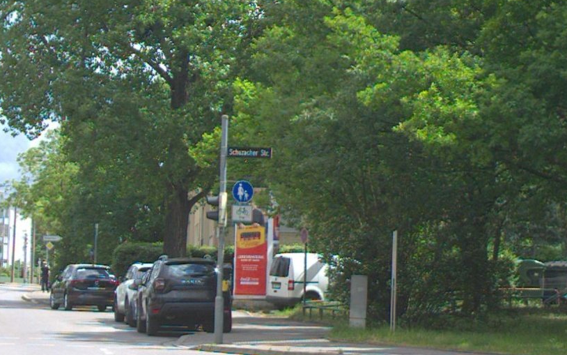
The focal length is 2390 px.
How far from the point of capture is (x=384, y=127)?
1791 inches

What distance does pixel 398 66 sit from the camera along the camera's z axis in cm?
4285

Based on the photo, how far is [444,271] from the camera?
158 feet

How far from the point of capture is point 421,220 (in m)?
47.8

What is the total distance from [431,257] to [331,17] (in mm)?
6418

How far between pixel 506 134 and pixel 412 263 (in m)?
3.10

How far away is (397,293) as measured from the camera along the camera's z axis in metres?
48.3

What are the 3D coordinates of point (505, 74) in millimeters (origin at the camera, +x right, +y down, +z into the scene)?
(3925, -1807, 42551)

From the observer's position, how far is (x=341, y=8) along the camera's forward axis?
166 feet

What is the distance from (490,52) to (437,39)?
110 cm

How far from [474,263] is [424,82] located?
6540mm

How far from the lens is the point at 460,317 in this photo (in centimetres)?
4744

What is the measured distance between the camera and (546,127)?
4124 cm

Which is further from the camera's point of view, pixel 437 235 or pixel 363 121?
pixel 437 235

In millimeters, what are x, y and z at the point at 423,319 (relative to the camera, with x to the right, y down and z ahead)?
(2757, 2779, 47348)

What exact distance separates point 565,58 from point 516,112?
4.26ft

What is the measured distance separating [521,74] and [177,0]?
1498 inches

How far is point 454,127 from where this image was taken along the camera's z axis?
41.7 m

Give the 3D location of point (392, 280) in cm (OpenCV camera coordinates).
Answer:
(217, 204, 4786)
